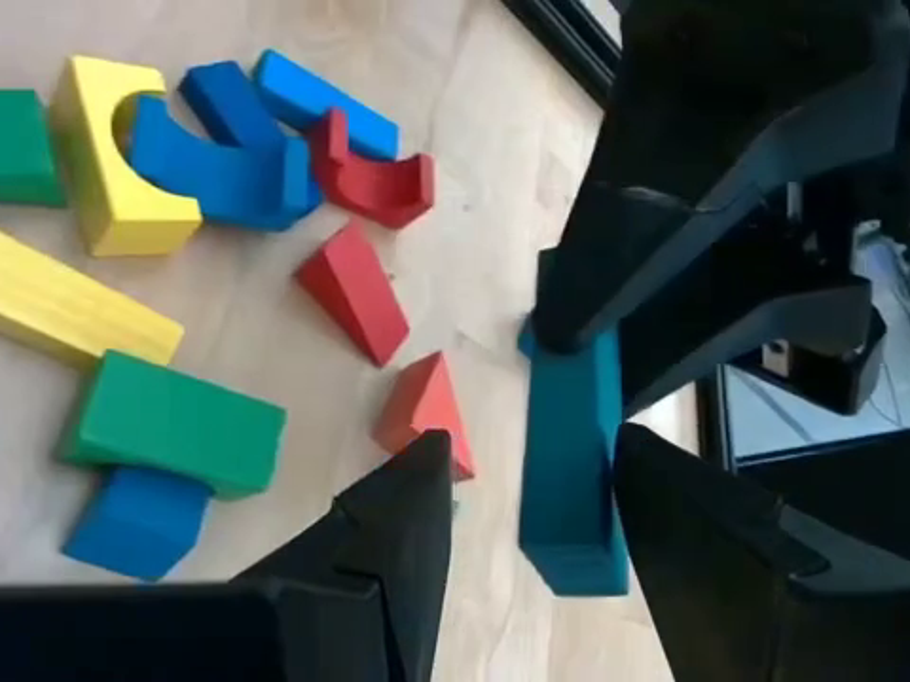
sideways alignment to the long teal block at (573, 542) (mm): right by 5
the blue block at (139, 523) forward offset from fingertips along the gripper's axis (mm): 53
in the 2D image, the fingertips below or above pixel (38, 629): above
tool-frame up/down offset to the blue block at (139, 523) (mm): down by 57
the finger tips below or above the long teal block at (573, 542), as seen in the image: above
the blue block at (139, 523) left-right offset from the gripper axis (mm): left by 110
